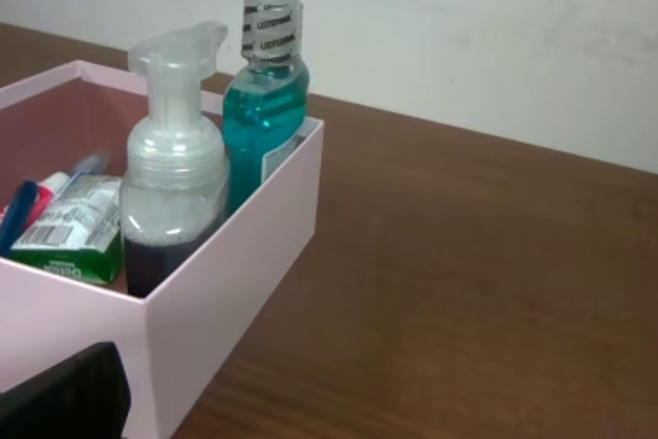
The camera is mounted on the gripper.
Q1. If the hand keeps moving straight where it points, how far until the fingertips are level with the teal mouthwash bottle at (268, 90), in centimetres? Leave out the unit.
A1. 21.9

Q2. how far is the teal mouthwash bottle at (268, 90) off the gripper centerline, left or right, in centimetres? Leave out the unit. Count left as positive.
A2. +7.0

